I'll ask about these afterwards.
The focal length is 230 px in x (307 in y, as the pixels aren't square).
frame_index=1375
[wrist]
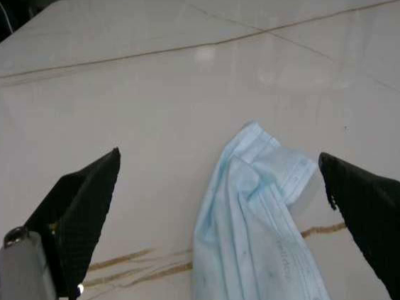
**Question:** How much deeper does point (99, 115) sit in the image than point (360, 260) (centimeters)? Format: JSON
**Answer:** {"answer_cm": 15.6}

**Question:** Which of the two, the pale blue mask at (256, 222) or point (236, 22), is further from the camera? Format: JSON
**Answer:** {"answer": "point (236, 22)"}

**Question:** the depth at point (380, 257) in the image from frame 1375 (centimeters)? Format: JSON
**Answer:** {"answer_cm": 7.9}

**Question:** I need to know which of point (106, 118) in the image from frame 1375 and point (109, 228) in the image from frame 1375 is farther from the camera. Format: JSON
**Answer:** {"answer": "point (106, 118) in the image from frame 1375"}

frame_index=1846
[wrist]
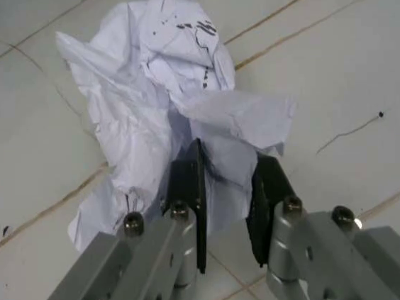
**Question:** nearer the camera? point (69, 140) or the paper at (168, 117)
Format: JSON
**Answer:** {"answer": "paper at (168, 117)"}

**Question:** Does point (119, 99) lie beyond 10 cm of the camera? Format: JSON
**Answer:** {"answer": true}

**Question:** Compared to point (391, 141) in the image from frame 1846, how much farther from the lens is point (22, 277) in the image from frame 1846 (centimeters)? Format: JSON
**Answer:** {"answer_cm": 2.8}

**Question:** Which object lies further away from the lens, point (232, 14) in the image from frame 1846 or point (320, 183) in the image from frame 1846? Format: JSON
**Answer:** {"answer": "point (232, 14) in the image from frame 1846"}

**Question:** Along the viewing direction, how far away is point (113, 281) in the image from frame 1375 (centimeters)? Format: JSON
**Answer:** {"answer_cm": 18.6}

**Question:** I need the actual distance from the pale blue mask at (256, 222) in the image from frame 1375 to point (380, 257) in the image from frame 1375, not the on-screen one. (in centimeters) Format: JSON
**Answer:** {"answer_cm": 12.2}

